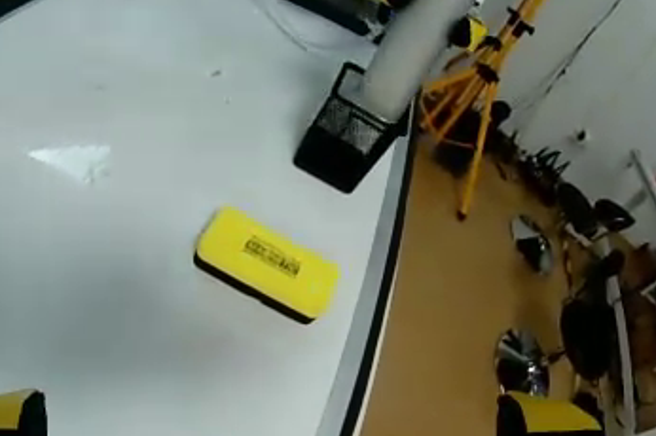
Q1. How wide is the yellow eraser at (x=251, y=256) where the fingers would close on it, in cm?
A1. 5.4 centimeters

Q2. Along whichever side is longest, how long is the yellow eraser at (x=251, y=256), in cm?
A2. 10.9 centimeters

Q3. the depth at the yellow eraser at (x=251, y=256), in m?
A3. 0.308 meters

